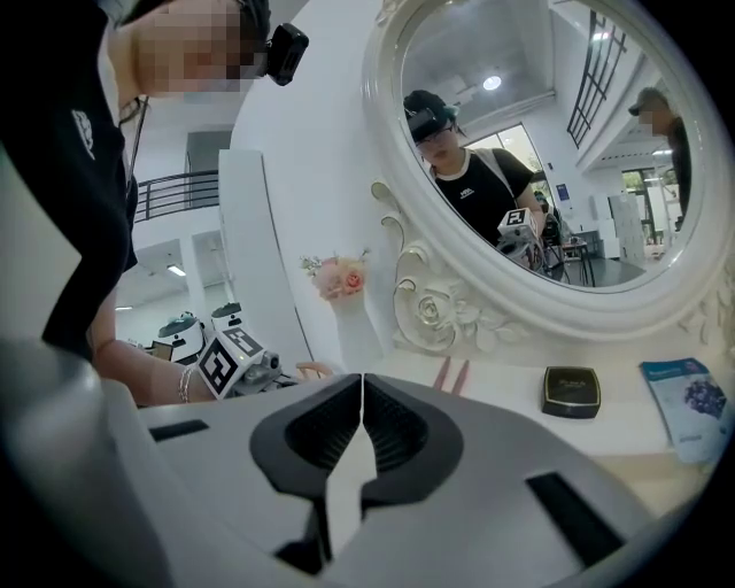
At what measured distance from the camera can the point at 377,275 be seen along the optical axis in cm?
35.7

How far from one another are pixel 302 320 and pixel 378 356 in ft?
2.141

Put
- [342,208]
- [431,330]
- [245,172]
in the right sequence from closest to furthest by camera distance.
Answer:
[431,330]
[342,208]
[245,172]

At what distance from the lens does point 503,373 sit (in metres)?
0.189

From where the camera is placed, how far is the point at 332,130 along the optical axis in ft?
1.105

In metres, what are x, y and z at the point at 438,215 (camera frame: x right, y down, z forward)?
(0.094, -0.099, 0.211)

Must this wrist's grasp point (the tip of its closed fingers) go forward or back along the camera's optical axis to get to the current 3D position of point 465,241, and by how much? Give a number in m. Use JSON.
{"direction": "forward", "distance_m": 0.089}

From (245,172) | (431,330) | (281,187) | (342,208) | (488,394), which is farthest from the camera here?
(245,172)

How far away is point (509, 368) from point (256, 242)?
103.0 cm

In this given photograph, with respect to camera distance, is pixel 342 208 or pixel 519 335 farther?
pixel 342 208

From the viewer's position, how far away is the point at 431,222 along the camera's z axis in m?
0.220

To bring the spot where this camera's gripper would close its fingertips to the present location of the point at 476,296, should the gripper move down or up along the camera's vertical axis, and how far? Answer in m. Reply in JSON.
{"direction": "up", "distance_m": 0.043}

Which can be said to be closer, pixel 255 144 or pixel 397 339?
pixel 397 339

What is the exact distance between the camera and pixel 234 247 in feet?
2.345

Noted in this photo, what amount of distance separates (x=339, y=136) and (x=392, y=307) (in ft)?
1.354

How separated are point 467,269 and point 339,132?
0.410 meters

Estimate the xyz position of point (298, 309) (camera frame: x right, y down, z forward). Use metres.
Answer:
(-0.371, 0.107, 0.896)

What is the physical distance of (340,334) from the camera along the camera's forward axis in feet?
1.202

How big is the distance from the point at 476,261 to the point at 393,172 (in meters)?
0.179

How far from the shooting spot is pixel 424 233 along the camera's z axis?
0.768 feet

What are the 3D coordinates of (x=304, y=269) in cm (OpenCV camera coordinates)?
(-13.8, -4.5, 37.3)

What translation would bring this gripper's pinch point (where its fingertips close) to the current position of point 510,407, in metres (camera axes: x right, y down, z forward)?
(0.168, 0.079, 0.033)

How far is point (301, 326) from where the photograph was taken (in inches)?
36.06

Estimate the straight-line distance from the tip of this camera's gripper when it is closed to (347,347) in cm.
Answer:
26.9

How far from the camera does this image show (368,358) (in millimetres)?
350

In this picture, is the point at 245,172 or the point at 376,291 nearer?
the point at 376,291

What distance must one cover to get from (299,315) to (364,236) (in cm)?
70.4
